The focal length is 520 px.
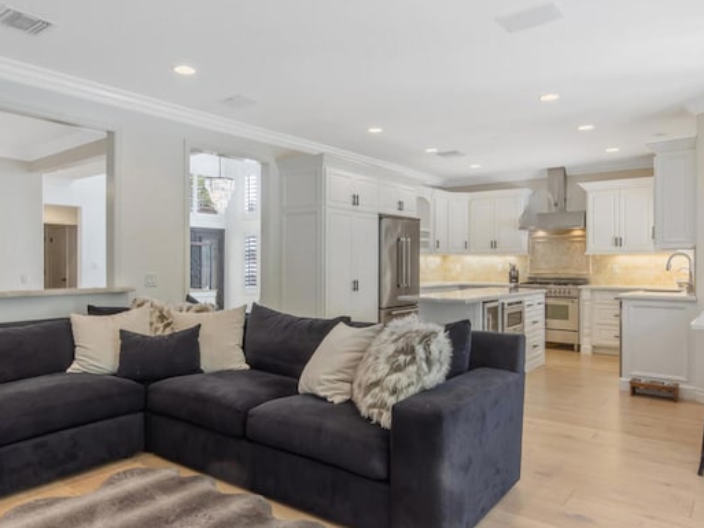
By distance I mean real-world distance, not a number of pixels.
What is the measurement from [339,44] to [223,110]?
1.79m

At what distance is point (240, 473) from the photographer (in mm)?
2693

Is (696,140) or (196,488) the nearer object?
(196,488)

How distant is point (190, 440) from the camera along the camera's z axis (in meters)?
2.96

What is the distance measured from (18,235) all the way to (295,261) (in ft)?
12.5

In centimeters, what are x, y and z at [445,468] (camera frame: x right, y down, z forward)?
(37, 81, 206)

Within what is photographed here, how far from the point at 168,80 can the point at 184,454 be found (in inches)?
107

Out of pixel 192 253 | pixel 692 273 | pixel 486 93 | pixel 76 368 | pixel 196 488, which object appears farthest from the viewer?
pixel 192 253

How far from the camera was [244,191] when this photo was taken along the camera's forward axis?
9.77 metres

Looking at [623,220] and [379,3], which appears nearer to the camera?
[379,3]

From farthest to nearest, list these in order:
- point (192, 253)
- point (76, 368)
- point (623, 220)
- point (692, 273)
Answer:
point (192, 253) → point (623, 220) → point (692, 273) → point (76, 368)

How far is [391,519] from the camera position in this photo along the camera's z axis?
2158mm

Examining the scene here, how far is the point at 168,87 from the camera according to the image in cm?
412

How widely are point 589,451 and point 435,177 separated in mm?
5838

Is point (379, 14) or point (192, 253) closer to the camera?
point (379, 14)

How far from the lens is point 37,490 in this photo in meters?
2.71

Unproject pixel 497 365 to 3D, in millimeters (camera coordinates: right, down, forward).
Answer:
(790, 554, 2837)

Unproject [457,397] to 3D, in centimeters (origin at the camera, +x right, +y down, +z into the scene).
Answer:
(46, 58, 225)

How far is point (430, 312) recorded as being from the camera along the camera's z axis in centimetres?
517

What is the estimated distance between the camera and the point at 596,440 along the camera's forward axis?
11.7 ft

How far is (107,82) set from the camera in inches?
159

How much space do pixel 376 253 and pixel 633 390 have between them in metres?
3.04

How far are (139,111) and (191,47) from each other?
1321mm
